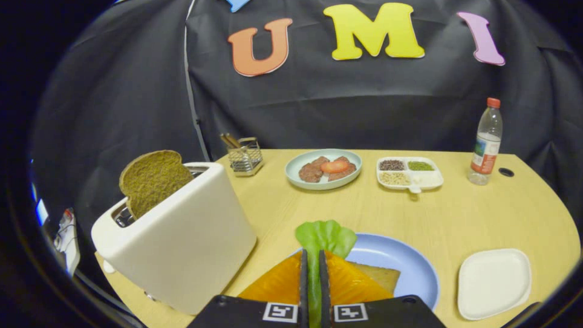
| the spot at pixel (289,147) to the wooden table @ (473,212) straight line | 76 cm |
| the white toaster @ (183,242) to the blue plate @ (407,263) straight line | 27 cm |
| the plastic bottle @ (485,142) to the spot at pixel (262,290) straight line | 49 cm |
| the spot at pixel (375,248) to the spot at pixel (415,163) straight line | 34 cm |
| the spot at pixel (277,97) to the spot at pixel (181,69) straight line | 59 cm |
